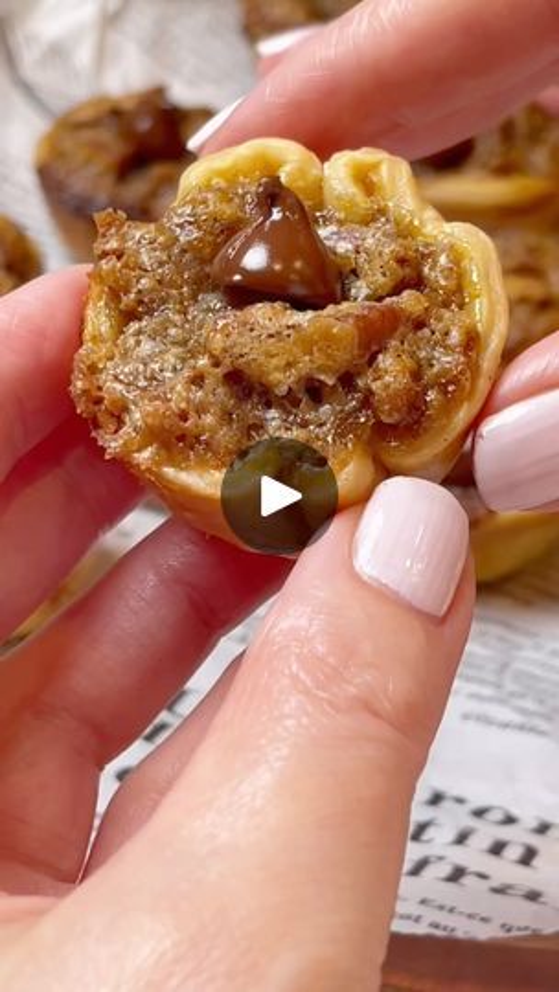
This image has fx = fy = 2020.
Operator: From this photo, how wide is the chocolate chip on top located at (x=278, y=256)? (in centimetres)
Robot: 1.4 cm
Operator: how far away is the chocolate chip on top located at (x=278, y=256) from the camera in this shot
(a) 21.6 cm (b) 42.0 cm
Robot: a
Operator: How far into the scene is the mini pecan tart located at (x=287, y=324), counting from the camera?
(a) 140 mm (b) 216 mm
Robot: b
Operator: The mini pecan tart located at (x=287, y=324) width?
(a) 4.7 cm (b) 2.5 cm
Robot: a
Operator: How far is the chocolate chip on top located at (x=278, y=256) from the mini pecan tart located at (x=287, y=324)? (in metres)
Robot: 0.007 m
